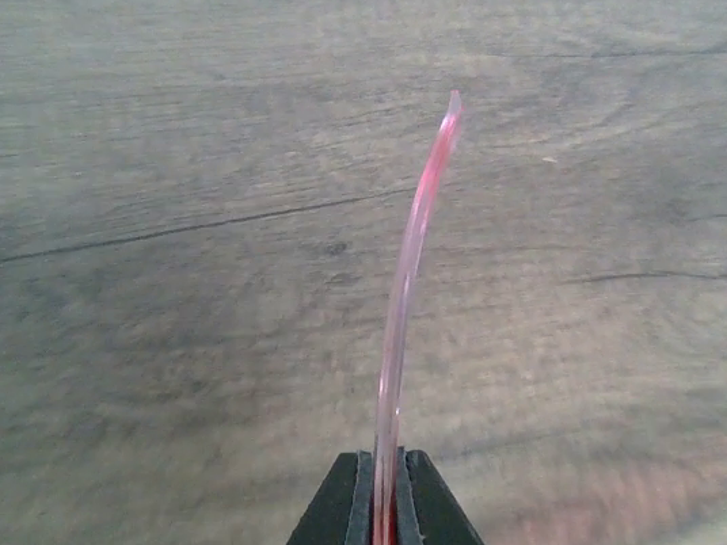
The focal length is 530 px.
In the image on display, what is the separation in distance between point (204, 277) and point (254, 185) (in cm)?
3.1

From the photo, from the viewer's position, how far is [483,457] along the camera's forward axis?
0.145m

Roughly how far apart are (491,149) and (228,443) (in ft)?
0.407

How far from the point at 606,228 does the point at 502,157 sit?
0.043 metres

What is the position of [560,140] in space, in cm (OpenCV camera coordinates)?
(7.0, -4.7, 18.8)

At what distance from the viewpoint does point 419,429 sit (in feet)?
0.470

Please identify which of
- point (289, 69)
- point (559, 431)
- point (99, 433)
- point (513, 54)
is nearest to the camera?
point (99, 433)

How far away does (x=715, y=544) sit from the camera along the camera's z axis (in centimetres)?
15.1

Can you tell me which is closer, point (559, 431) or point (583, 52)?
point (559, 431)

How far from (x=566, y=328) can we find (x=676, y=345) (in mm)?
41

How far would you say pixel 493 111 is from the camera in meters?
0.186

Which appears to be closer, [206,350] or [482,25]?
[206,350]

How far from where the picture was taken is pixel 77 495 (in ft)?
0.399

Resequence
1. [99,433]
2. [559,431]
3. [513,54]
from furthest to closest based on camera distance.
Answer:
1. [513,54]
2. [559,431]
3. [99,433]

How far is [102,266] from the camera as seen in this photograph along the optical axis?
14.0 cm

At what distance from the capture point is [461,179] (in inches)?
6.83

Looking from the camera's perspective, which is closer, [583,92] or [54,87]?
[54,87]

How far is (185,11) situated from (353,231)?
9.0cm

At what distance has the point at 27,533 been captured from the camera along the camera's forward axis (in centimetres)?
11.7

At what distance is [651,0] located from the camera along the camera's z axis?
226 mm

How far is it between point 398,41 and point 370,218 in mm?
70

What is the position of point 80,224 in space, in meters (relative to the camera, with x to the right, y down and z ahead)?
(-0.075, -0.013, 0.142)

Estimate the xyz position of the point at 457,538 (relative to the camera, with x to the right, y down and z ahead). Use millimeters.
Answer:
(11, 31, 60)
